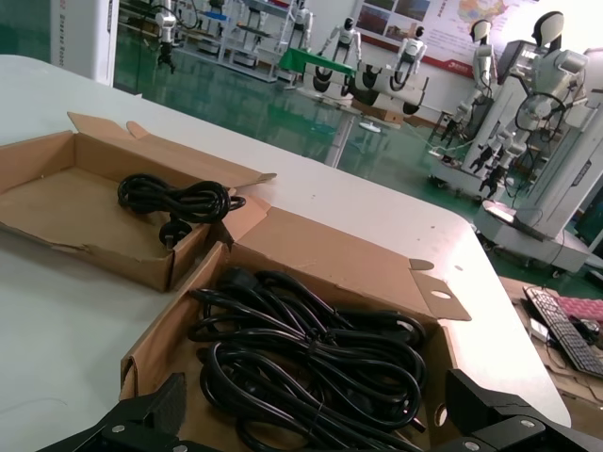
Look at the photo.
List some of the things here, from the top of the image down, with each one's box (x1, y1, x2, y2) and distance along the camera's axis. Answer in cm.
1. small humanoid robot: [289, 0, 314, 52], 407.0 cm
2. metal shelf rack: [120, 0, 295, 83], 435.1 cm
3. small humanoid robot: [471, 11, 588, 175], 168.8 cm
4. small humanoid robot: [318, 18, 362, 65], 379.3 cm
5. small humanoid robot: [441, 20, 497, 140], 248.4 cm
6. small humanoid robot: [392, 26, 427, 83], 388.0 cm
7. green cloth: [280, 48, 355, 77], 382.7 cm
8. brown cardboard box: [351, 99, 404, 125], 160.3 cm
9. brown cardboard box: [0, 113, 275, 291], 45.4 cm
10. black power cable: [118, 174, 246, 249], 39.1 cm
11. brown cardboard box: [121, 199, 470, 452], 42.5 cm
12. black power cable: [188, 268, 427, 452], 31.0 cm
13. computer keyboard: [524, 288, 603, 379], 104.4 cm

